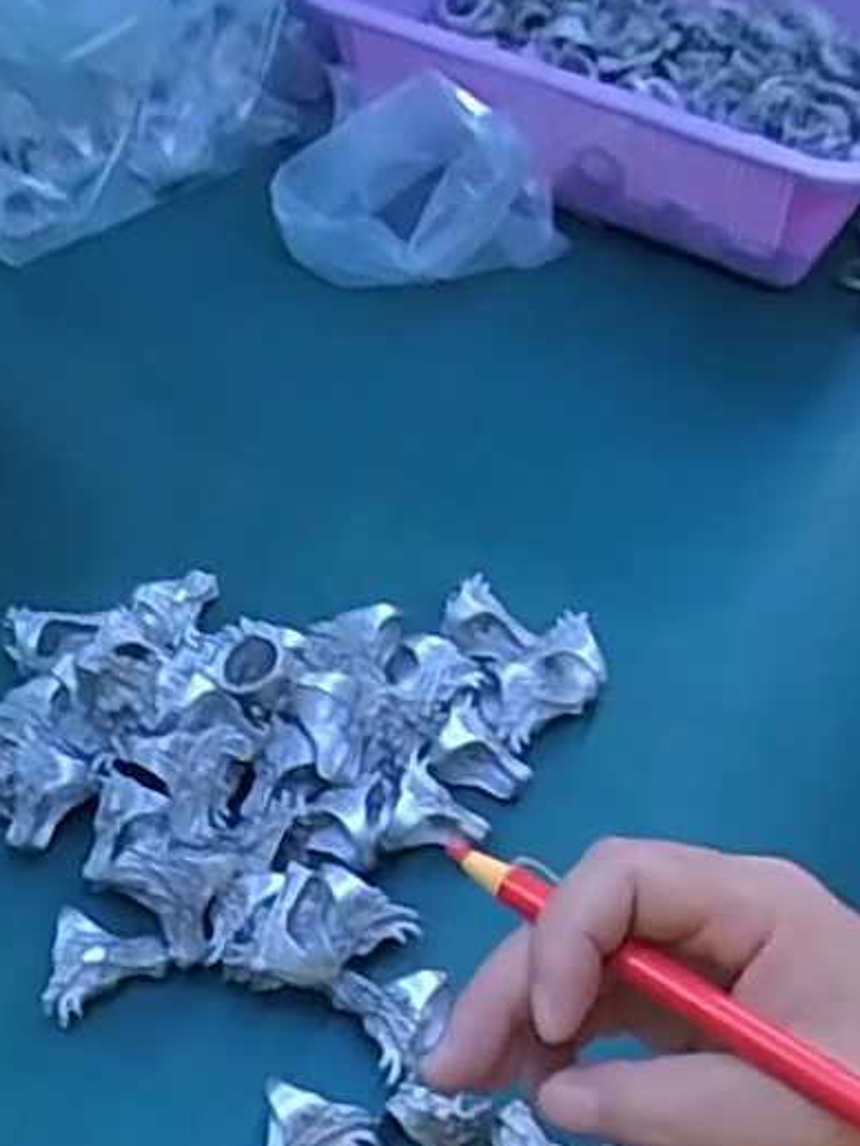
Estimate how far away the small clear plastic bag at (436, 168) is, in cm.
56.0
